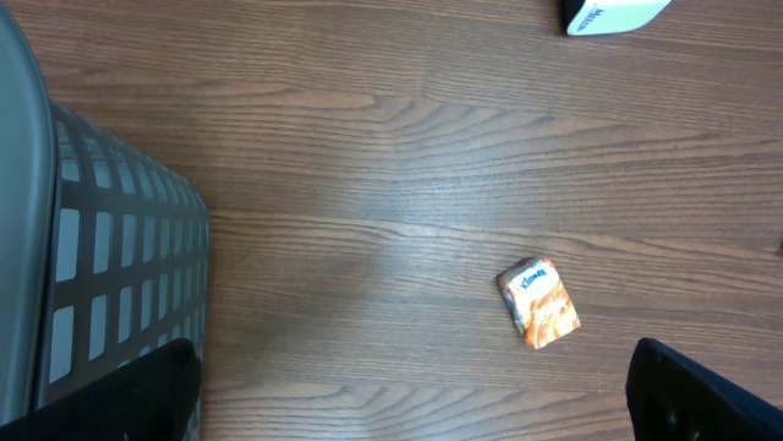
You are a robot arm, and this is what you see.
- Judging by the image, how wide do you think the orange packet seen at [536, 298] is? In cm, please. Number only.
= 6
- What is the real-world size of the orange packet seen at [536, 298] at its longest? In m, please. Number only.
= 0.08
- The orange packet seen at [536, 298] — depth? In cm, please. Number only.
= 37
